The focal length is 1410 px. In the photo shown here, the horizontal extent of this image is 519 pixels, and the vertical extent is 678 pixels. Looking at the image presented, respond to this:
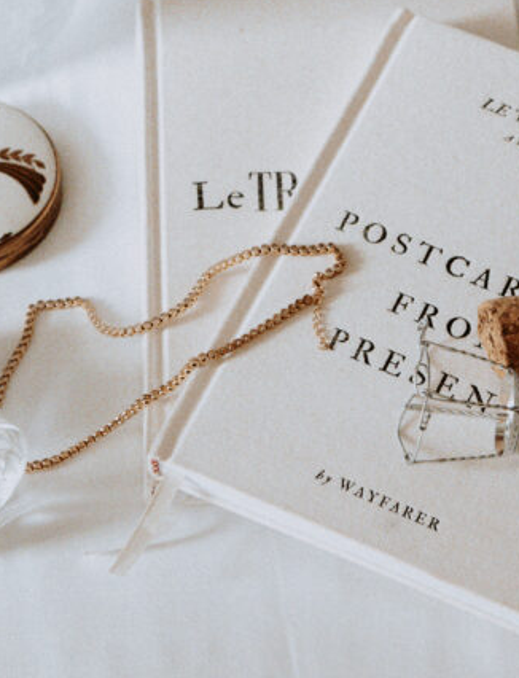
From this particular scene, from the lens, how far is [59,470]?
68 cm

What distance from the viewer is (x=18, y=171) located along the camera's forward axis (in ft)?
2.35

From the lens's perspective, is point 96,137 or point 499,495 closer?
point 499,495

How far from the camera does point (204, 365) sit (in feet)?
2.19

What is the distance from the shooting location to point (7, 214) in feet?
2.31

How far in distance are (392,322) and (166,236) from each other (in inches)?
4.8

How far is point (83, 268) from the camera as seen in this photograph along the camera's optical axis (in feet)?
2.35

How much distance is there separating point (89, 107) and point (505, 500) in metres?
0.30

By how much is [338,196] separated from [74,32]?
191mm

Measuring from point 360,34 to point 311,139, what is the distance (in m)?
0.07

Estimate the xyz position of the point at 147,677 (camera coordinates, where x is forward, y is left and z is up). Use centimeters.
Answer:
(64, 5, -15)

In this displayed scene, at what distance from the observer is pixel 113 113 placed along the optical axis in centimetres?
75

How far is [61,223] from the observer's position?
73 cm

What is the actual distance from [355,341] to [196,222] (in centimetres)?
10

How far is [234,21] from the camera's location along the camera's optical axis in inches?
29.1

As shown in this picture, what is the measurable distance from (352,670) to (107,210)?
0.85 feet

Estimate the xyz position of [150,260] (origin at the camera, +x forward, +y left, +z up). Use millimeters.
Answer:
(700, 54, 39)

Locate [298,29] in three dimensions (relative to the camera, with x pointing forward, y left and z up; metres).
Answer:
(0.74, -0.02, 0.16)

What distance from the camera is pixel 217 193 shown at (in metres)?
0.71
